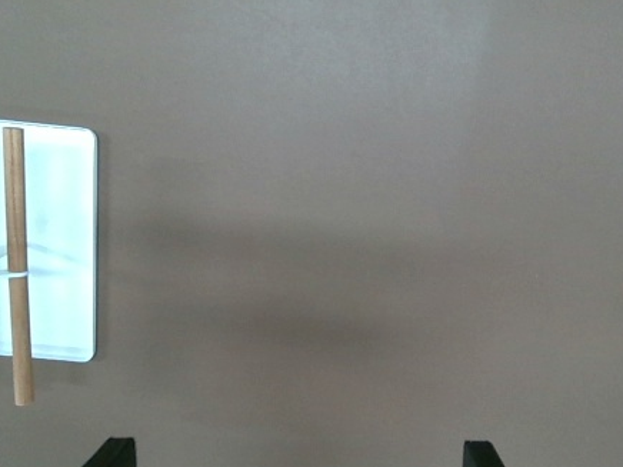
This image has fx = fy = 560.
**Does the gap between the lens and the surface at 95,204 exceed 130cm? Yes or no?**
no

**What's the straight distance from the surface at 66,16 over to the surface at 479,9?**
Straight line: 38.4cm.

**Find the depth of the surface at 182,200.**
It's 55.7cm away.

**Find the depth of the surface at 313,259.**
56.8cm, roughly.

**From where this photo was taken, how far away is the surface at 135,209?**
Close to 55.9cm.

